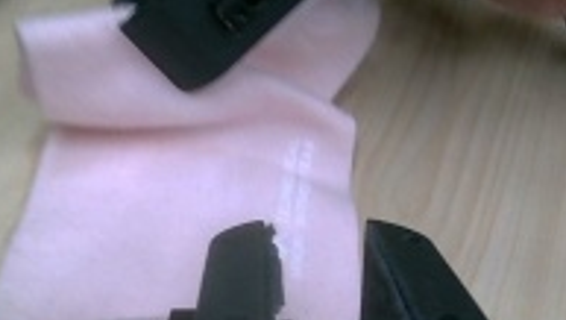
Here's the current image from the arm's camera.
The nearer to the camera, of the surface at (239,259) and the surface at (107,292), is the surface at (239,259).
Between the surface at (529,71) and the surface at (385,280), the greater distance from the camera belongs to the surface at (529,71).
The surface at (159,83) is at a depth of 6.0 inches.
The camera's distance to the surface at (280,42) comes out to 7.1 inches.
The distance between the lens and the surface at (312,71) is 7.3 inches.
